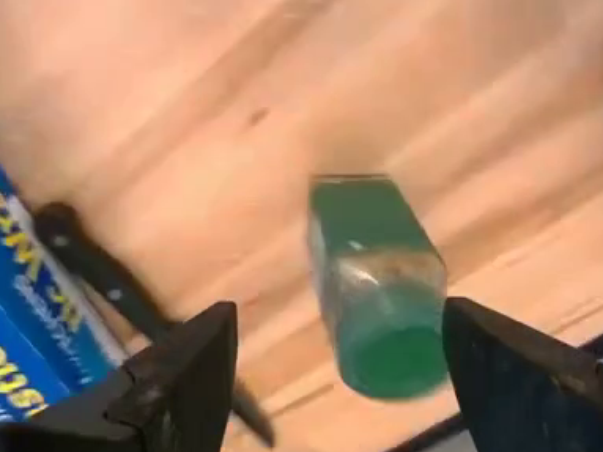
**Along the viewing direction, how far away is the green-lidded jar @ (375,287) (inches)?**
7 inches

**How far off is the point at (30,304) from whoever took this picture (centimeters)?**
22 centimeters

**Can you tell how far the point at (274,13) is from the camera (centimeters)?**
21 centimeters

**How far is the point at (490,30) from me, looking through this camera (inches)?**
9 inches

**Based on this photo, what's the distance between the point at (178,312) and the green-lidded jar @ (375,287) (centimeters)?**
14 centimeters

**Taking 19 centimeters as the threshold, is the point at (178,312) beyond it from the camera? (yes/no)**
Yes

